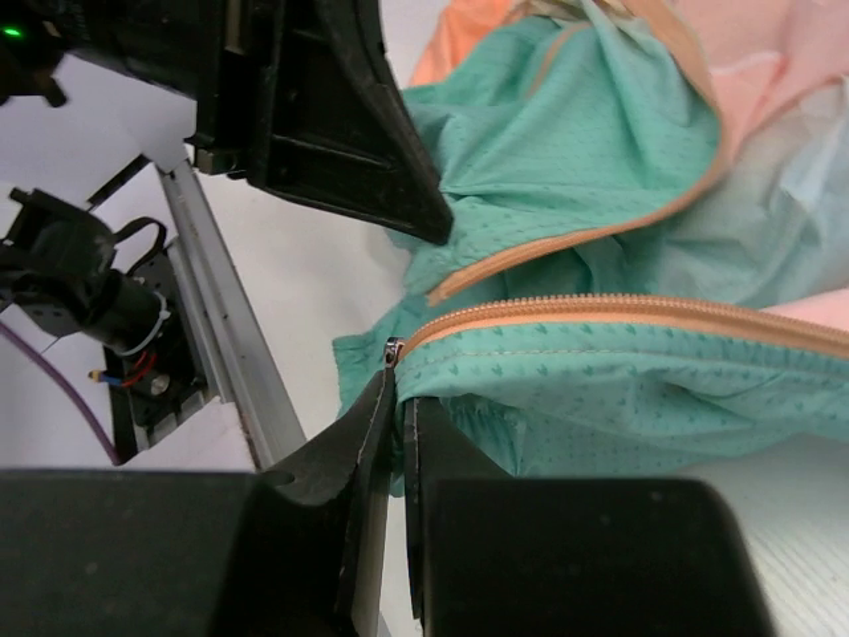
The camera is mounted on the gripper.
Prompt: If the image is turned a quarter turn counterclockwise, does the teal hem at <597, 385> end up lower or higher than the metal rail at <218, 332>?
A: lower
B: higher
Response: B

Prompt: If a robot cleared objects in order of distance from the camera, farthest first, would the metal rail at <218, 332> be cleared before the teal hem at <597, 385>?
A: yes
B: no
Response: A

Prompt: After rotating the picture a whole turn, is the teal hem at <597, 385> on the right or left of the metal rail at <218, 332>?
A: right
B: left
Response: A

Prompt: Suppose a radar at the camera lens pinged once. Would the echo off the metal rail at <218, 332> arrive after the echo off the teal hem at <597, 385>?
A: yes
B: no
Response: A

